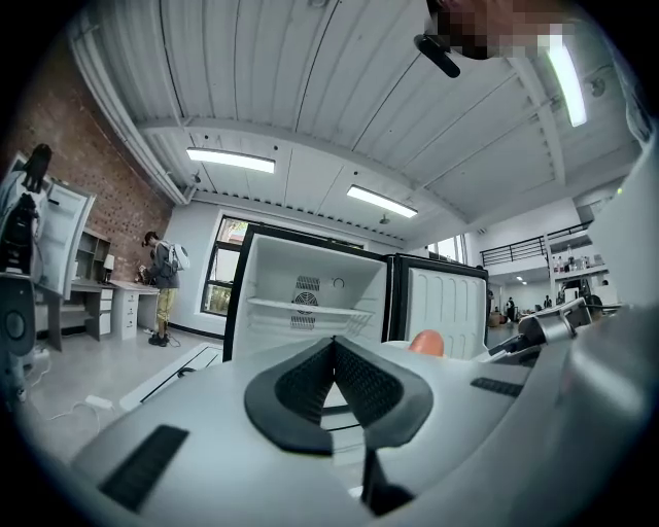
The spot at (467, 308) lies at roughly 40.5cm from the camera.
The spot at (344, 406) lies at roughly 33.0cm from the camera.
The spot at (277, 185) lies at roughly 256.7cm from the camera.
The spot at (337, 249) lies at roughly 41.4cm from the camera.
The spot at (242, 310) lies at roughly 32.4cm from the camera.
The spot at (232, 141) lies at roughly 156.0cm from the camera.
